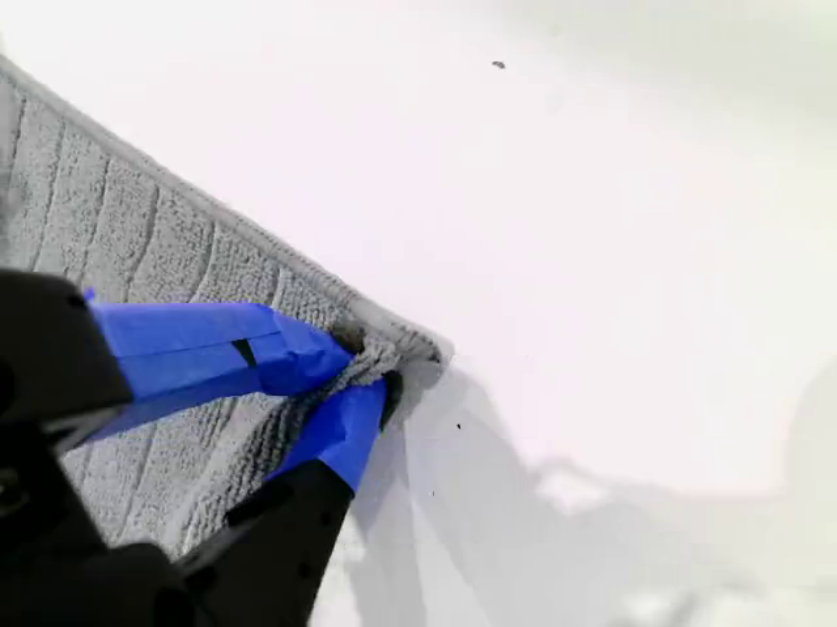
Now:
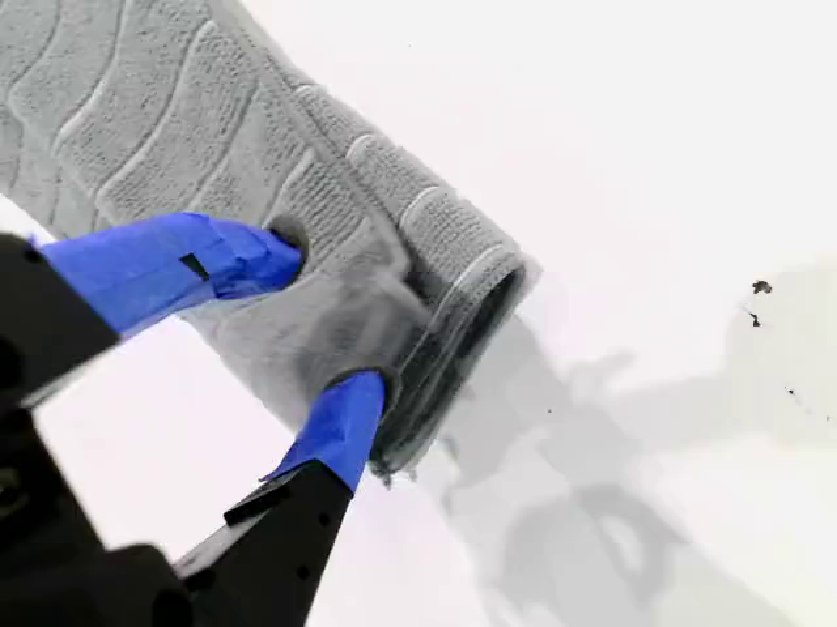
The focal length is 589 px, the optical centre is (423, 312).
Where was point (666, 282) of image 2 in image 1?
out of view
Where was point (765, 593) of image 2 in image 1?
out of view
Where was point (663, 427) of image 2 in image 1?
out of view
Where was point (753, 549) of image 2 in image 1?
out of view
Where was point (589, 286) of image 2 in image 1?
out of view
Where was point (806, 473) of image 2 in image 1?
out of view
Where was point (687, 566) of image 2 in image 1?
out of view
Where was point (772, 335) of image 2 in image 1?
out of view
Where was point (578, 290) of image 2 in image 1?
out of view
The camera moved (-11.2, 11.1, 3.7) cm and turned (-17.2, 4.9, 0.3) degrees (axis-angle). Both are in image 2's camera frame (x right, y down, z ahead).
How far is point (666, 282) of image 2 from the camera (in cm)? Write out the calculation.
In image 1: out of view, so can't triangulate
Depth ≈ 16.1 cm
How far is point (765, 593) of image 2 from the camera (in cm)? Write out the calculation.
In image 1: out of view, so can't triangulate
Depth ≈ 17.5 cm
